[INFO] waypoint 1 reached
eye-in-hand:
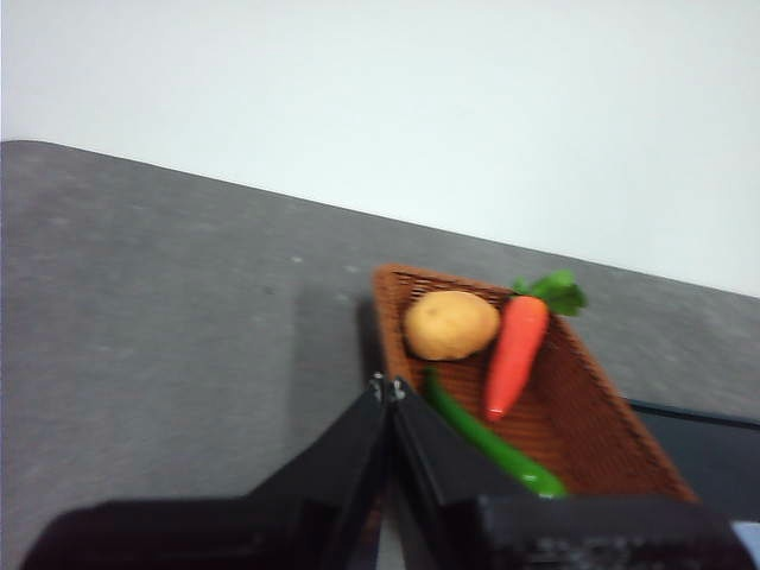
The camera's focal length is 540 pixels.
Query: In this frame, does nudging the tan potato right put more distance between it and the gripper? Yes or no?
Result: yes
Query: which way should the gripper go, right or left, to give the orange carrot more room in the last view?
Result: left
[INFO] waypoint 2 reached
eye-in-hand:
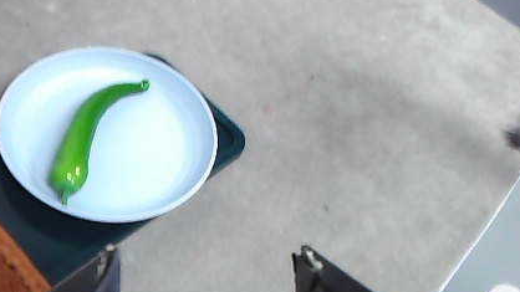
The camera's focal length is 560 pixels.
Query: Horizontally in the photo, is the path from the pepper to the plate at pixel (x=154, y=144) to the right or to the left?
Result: right
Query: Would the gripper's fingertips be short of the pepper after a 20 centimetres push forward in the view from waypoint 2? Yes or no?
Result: yes
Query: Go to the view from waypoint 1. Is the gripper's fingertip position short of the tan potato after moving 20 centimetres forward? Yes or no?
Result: yes
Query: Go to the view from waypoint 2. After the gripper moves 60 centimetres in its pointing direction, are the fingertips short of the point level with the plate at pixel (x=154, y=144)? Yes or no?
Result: no
